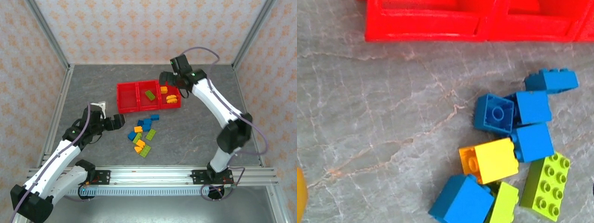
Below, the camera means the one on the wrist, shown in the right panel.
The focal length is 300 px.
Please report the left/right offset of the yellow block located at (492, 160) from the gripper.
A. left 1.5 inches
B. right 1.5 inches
B. right 1.5 inches
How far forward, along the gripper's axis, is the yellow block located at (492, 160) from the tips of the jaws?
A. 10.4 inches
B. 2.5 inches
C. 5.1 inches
C. 5.1 inches
